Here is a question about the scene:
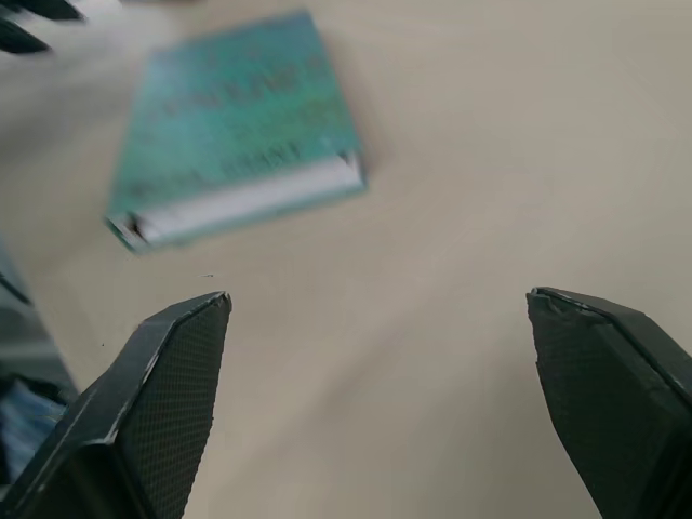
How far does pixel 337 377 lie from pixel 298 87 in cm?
23.4

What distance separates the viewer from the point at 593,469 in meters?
0.072

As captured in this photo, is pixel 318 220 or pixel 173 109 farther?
pixel 173 109

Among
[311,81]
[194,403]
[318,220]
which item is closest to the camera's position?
[194,403]

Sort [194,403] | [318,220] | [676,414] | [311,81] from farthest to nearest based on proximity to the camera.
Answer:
[311,81] > [318,220] > [194,403] > [676,414]

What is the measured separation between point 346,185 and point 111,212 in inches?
5.73

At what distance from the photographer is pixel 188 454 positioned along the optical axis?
7.3 centimetres

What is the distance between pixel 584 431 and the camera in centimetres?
7.5

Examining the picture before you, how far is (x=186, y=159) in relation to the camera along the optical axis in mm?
282

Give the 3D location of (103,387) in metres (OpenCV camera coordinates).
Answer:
(-0.034, 0.019, 0.061)

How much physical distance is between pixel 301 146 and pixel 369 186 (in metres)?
0.051

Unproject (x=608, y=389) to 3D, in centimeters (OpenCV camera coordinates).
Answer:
(4.4, 2.1, 6.8)

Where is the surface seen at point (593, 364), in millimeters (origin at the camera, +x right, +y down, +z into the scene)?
(43, 18, 72)

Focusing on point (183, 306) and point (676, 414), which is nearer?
point (676, 414)

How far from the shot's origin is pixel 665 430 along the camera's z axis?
58 millimetres

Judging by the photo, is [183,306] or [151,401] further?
[183,306]

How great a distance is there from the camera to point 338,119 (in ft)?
0.916

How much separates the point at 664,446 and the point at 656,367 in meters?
0.011

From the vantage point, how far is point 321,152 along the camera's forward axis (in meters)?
0.261

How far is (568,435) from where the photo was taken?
8.0 cm

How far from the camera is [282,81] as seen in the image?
32.5 cm

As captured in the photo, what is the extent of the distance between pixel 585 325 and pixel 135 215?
0.250 m
